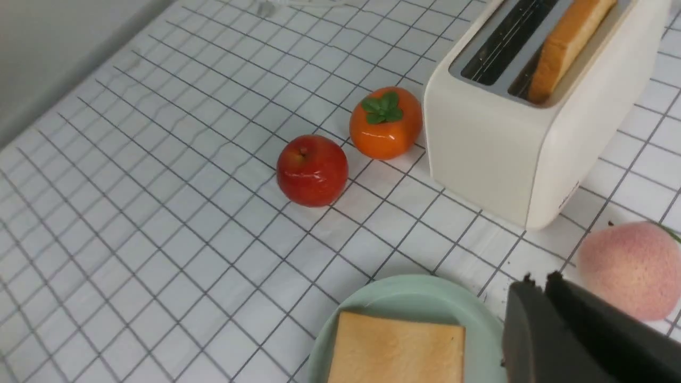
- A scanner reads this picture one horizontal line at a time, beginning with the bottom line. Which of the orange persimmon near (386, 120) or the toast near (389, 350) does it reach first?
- The toast.
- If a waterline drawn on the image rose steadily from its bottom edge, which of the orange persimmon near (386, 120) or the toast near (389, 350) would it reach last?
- The orange persimmon.
